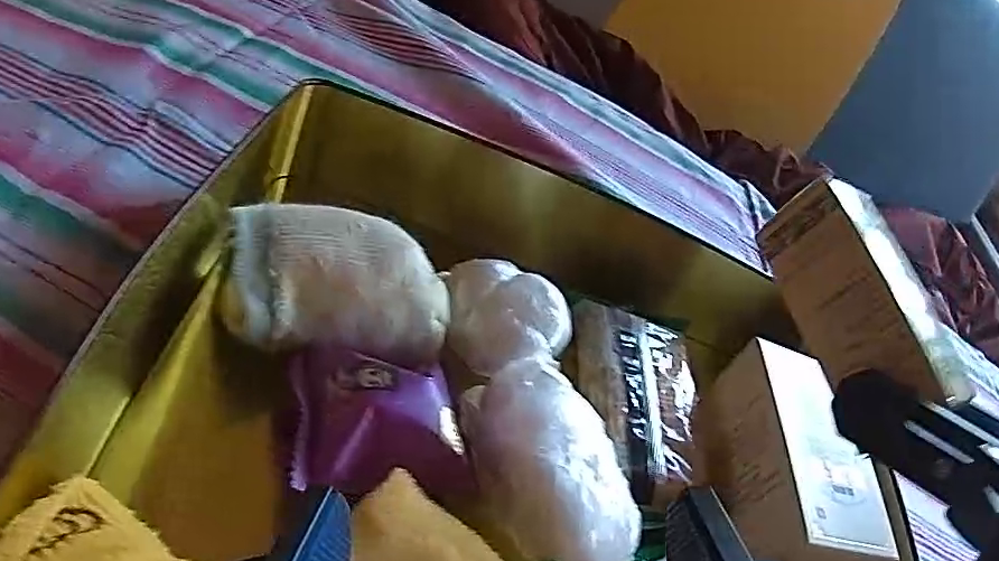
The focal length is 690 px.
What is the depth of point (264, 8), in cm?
38.5
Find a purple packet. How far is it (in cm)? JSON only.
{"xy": [369, 413], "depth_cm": 18.6}
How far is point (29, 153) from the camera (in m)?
0.233
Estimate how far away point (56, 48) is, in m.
0.280
